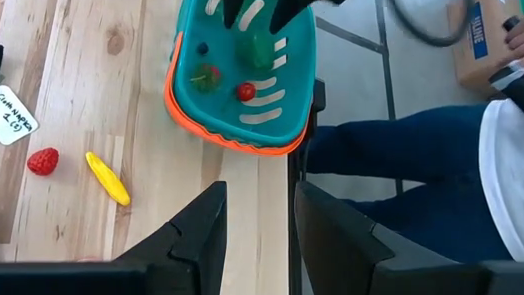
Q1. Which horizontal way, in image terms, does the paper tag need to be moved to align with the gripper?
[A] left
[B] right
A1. [B]

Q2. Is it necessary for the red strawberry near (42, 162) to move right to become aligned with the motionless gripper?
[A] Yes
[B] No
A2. [A]

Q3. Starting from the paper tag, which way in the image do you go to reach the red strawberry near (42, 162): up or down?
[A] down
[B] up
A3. [A]

